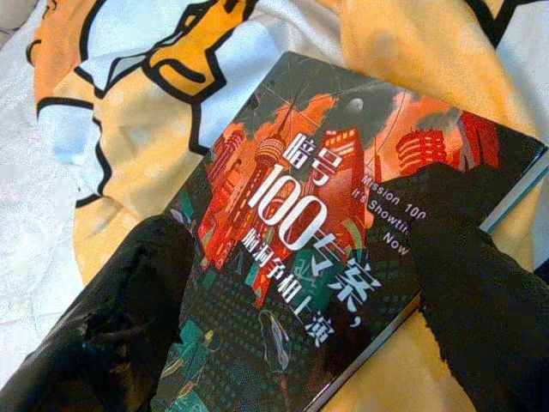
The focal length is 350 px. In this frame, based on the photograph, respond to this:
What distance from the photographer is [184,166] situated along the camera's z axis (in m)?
0.21

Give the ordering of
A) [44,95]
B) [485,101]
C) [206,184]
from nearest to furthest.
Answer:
1. [485,101]
2. [206,184]
3. [44,95]

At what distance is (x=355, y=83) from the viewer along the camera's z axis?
5.92 inches

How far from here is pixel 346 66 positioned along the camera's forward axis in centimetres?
15.8

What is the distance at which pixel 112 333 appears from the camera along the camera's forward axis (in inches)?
2.38

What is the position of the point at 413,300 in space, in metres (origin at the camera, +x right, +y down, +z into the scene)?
(0.043, 0.029, 0.108)

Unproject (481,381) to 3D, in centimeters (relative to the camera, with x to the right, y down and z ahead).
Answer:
(4.1, 3.4, 6.8)

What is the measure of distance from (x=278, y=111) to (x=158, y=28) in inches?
5.26

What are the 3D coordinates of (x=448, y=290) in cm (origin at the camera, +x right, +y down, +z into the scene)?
(4.0, 1.9, 8.0)

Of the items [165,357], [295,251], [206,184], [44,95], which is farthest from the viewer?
[44,95]

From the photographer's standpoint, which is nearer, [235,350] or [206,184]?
[235,350]

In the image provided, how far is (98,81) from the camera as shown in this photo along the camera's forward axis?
23.5 centimetres

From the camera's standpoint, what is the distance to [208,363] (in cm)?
14.9

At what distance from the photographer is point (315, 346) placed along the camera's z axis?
12.2 centimetres

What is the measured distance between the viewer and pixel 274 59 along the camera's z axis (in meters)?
0.20

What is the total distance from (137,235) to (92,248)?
17.9 cm

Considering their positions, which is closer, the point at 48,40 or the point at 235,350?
the point at 235,350

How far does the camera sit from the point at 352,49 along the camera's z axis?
14.9 centimetres

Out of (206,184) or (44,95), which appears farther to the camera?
(44,95)

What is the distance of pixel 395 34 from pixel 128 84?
160 millimetres

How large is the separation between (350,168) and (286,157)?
35 mm

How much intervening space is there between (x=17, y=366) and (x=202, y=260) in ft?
0.79

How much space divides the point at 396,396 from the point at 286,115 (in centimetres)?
12.5
